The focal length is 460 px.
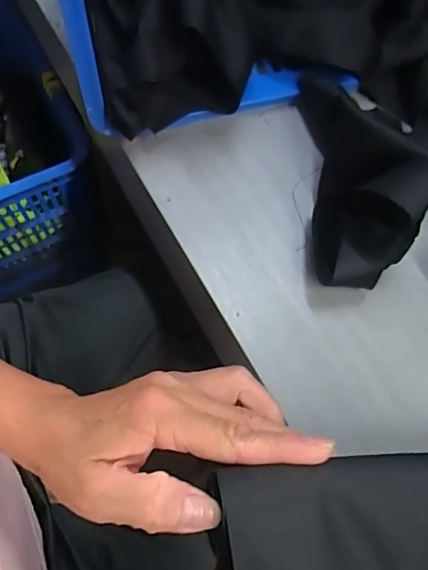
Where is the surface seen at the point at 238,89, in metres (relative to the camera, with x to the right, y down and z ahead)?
(0.023, -0.189, 0.427)

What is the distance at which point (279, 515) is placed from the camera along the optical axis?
0.229m

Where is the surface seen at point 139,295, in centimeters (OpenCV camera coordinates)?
(-8.8, 1.0, 54.0)

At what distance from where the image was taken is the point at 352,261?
39.3 centimetres

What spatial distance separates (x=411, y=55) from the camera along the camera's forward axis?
0.458 metres

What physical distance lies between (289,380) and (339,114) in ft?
0.821

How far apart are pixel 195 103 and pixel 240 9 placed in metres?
0.097

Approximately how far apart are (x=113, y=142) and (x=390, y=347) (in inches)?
16.04

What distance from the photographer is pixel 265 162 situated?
47.4cm

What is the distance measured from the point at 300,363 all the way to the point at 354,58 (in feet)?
1.031

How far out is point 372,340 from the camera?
430 millimetres

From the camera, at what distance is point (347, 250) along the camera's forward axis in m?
0.394

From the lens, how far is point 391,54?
0.457 m

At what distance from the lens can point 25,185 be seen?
58.7 centimetres

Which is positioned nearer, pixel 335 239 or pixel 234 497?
pixel 234 497

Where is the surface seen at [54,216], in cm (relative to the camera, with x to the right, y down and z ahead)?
(-25.3, -10.9, 70.3)

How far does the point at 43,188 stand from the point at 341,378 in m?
0.446

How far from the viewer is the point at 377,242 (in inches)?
15.38

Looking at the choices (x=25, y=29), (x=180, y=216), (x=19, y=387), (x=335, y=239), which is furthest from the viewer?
(x=25, y=29)

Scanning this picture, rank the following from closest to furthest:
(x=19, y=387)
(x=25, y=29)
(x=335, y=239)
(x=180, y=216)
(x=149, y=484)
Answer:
1. (x=149, y=484)
2. (x=19, y=387)
3. (x=335, y=239)
4. (x=180, y=216)
5. (x=25, y=29)

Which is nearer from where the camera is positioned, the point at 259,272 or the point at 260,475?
the point at 260,475

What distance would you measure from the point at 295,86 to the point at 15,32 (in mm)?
553

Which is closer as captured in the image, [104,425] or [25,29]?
[104,425]
